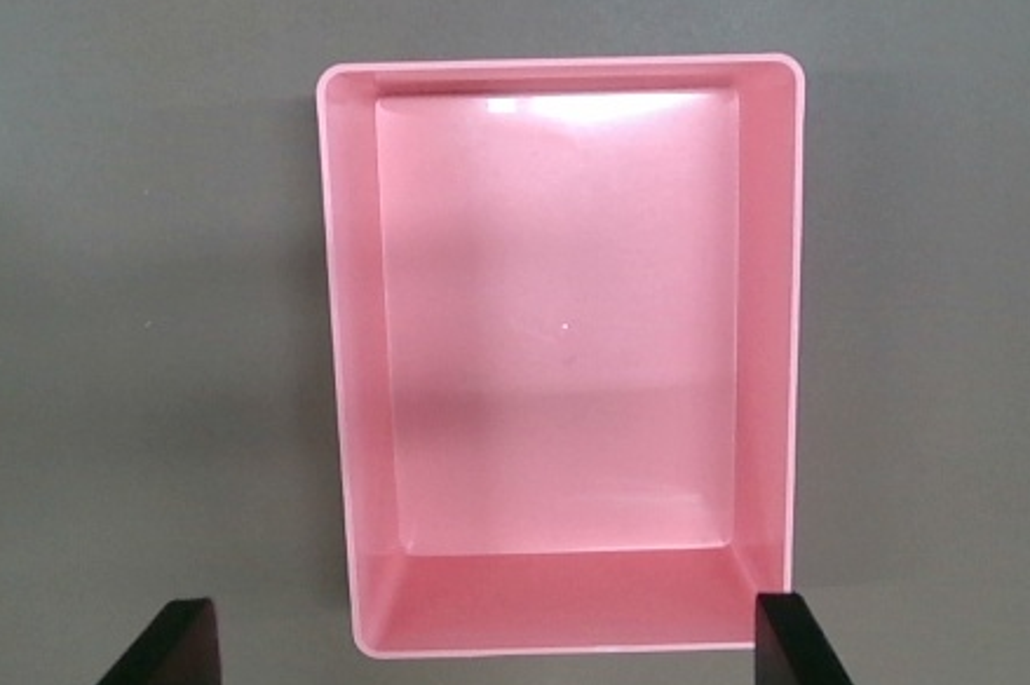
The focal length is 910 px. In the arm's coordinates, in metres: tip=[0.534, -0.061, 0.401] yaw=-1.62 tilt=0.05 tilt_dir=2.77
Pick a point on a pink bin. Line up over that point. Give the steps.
Pink bin: pixel (566, 235)
Spot straight below the gripper: (533, 271)
Gap right in the image ≈ 0.020 m
Gap up in the image ≈ 0.021 m
Image right, in the arm's axes = (cos(yaw), sin(yaw)) = (cos(-1.62), sin(-1.62)) = (-0.049, -0.999)
Image up, in the arm's axes = (-sin(yaw), cos(yaw)) = (0.999, -0.049)
Move = gap right × image right + gap up × image up = 0.020 × (-0.049, -0.999) + 0.021 × (0.999, -0.049) = (0.020, -0.021) m
Goal = tip + move = (0.534, -0.061) + (0.020, -0.021) = (0.554, -0.082) m
Length of the move = √(0.020² + (-0.021)²) = 0.029 m
Lined up before moving (within 0.02 m)? 0.029 ≥ 0.02, so no
